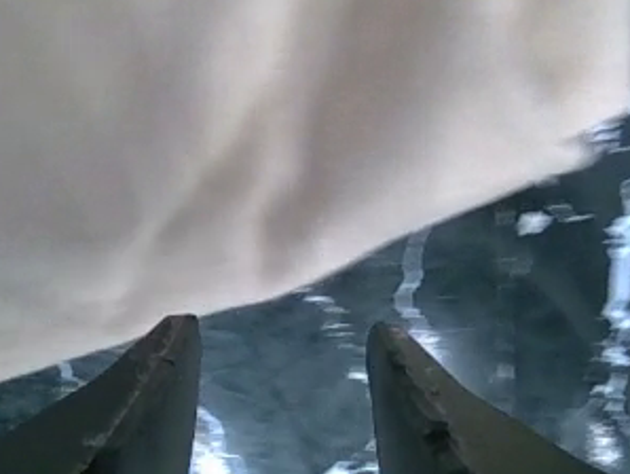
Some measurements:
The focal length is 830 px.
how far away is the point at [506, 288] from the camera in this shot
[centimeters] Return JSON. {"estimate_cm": 22.5}
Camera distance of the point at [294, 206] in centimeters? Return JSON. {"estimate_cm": 18.5}
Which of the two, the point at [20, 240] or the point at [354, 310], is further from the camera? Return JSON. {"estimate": "point at [354, 310]"}
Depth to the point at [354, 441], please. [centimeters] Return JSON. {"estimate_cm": 22.5}
